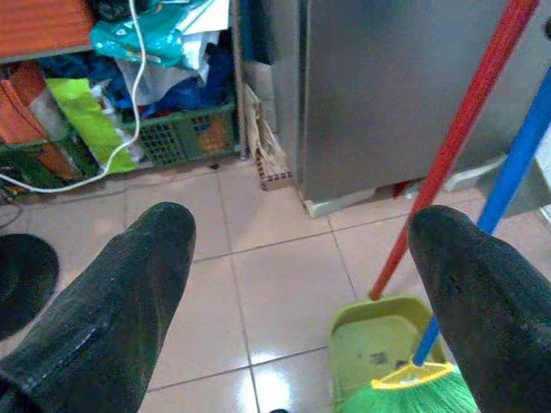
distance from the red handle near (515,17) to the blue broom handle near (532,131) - 91 millimetres
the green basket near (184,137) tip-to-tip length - 255 millimetres
